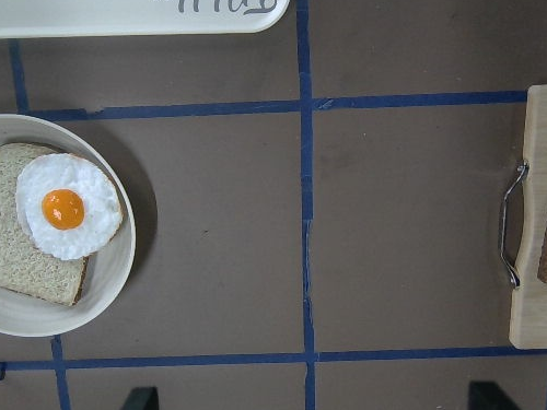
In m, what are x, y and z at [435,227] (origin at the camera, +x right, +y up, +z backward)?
(0.148, -0.021, -0.463)

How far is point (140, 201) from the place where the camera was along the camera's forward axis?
1.507ft

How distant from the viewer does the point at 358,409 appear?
1.648 feet

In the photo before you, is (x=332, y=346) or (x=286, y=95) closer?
(x=286, y=95)

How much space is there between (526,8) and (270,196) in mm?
265

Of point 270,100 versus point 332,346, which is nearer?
point 270,100

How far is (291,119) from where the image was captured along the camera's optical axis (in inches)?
17.46

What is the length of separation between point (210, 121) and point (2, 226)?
204mm

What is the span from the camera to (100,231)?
437 millimetres

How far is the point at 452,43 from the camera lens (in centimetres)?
42.9

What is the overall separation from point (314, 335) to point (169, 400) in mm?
160

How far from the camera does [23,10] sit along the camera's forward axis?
0.424 metres

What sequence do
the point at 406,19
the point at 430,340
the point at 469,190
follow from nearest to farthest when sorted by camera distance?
the point at 406,19
the point at 469,190
the point at 430,340

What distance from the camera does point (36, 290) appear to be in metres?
0.454

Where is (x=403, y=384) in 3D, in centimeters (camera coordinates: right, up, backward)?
(12.7, -17.6, -49.6)

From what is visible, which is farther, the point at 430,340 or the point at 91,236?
the point at 430,340

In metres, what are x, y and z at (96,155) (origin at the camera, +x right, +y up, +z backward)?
(-0.146, 0.041, -0.422)

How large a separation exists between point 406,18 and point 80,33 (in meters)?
0.270

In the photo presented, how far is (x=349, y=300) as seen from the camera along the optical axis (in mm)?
478

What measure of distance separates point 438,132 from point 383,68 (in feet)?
0.242

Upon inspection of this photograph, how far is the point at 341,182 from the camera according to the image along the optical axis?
0.455 metres

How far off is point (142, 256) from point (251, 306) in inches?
4.39

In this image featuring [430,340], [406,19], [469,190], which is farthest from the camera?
[430,340]
